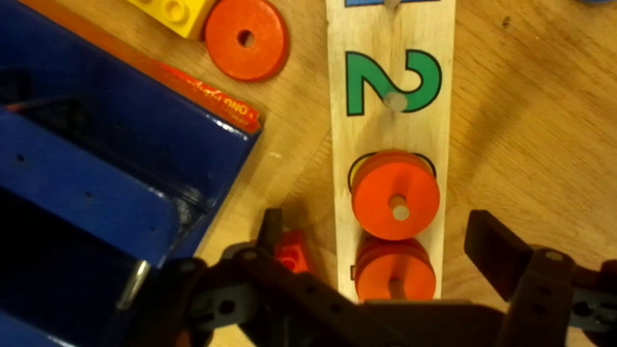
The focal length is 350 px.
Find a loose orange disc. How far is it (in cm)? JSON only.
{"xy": [265, 40], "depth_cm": 15.6}
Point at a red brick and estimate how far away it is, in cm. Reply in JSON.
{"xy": [291, 248], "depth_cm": 17.4}
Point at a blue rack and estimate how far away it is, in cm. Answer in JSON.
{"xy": [159, 111], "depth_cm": 14.4}
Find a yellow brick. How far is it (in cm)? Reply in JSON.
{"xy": [181, 15], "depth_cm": 14.5}
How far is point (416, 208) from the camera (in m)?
0.150
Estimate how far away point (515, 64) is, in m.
0.160
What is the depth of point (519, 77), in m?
0.162
